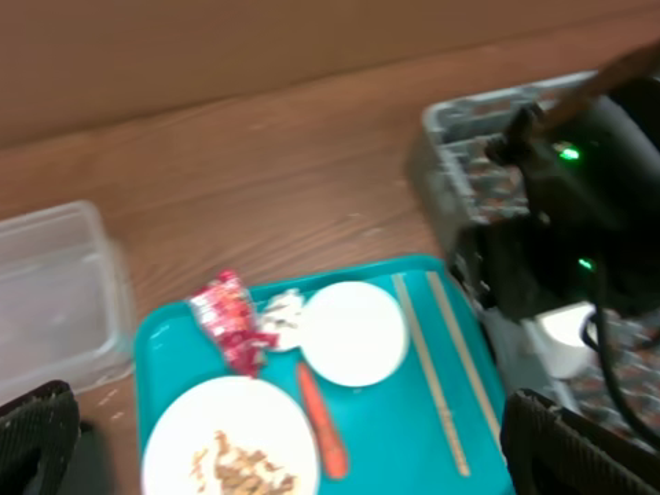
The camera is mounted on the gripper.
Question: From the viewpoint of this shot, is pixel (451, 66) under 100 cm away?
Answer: Yes

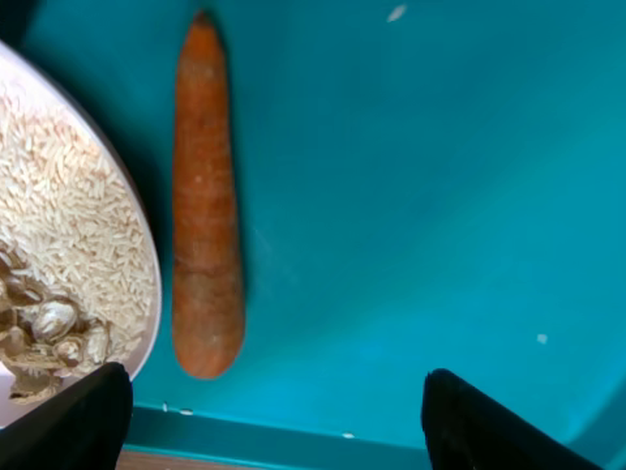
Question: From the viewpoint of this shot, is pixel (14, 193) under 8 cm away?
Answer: No

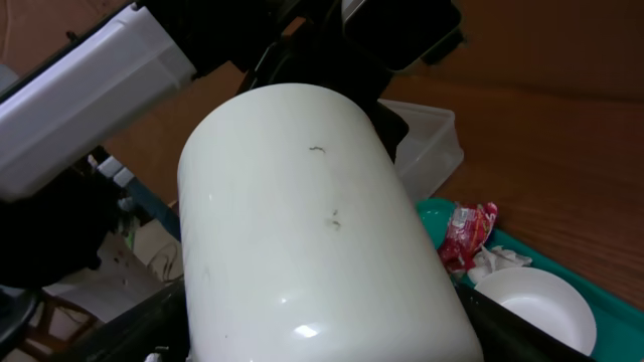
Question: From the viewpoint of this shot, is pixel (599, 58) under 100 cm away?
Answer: Yes

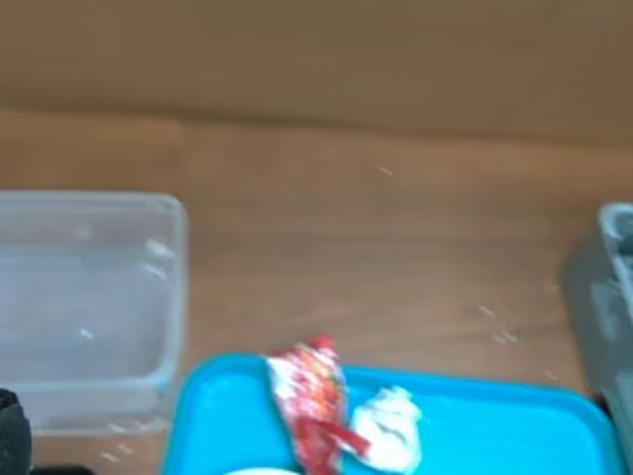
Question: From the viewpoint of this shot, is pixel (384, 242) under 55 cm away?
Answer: No

